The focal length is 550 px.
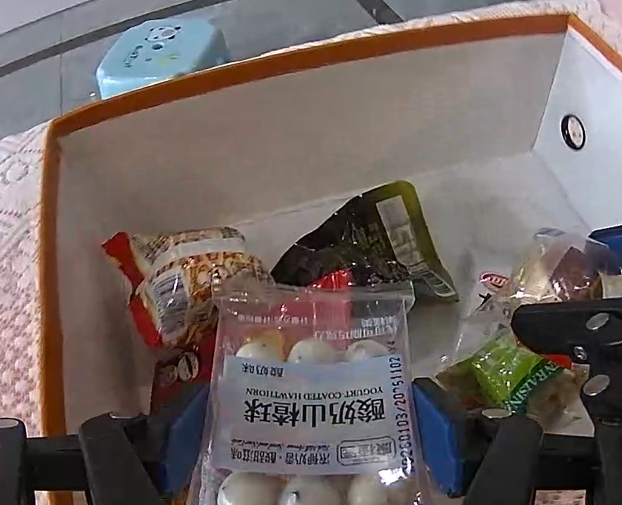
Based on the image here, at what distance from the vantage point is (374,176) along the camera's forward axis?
0.336 meters

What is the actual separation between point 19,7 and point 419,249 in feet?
4.798

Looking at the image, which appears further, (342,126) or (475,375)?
(342,126)

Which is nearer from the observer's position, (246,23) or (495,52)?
(495,52)

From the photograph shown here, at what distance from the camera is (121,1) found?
1335 mm

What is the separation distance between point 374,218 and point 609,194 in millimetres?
144

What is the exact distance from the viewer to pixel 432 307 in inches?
11.60

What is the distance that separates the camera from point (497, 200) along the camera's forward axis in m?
0.337

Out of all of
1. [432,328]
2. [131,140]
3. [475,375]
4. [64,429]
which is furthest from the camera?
[432,328]

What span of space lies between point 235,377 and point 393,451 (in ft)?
0.146

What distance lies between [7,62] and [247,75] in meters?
1.302

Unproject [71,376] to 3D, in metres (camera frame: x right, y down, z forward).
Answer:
(-0.086, 0.044, 0.183)

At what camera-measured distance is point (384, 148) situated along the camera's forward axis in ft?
1.048

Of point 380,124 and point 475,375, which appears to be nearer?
point 475,375

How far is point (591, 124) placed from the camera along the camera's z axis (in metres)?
0.291

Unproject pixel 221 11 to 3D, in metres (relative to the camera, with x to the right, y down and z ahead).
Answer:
(-0.219, -0.592, 1.256)

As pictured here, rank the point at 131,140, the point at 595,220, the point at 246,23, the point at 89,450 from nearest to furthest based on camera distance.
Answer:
the point at 89,450 < the point at 131,140 < the point at 595,220 < the point at 246,23

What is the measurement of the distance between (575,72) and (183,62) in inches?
29.11

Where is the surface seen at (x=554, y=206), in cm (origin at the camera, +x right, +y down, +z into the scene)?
(15.8, -3.0, 33.3)

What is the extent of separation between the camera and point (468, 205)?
335 mm

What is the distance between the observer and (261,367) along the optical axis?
142 millimetres

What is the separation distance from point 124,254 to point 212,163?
0.067 m

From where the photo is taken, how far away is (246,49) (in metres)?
1.154
